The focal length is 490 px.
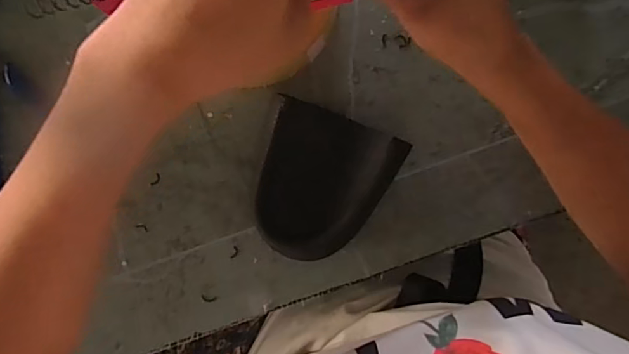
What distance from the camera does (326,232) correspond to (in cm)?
34.2

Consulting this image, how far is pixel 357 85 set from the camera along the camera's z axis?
0.36m

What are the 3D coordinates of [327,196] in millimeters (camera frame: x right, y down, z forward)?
(9, 14, 340)

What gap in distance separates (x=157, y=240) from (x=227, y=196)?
2.47 inches

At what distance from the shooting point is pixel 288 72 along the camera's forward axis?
0.35 meters

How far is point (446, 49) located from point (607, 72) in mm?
169

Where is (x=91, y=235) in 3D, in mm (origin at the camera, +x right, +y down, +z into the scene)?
(-102, 27, 227)

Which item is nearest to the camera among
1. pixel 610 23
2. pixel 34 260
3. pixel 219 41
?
pixel 219 41

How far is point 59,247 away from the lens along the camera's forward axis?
0.725 feet

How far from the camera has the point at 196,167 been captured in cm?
37.0

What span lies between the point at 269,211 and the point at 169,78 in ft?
0.54

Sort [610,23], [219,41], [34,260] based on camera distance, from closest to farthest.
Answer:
[219,41]
[34,260]
[610,23]

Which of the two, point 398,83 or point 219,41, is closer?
point 219,41

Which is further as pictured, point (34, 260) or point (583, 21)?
point (583, 21)

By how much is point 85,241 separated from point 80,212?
17 millimetres

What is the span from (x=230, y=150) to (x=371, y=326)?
6.45 inches

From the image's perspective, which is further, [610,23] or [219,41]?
[610,23]

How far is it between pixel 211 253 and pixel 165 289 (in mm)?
45

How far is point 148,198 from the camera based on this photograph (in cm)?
37.1

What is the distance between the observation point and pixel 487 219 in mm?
364

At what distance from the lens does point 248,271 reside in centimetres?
37.2

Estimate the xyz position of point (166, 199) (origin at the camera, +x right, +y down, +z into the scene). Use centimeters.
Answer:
(-11.1, 1.7, 37.3)

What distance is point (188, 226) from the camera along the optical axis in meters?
0.38
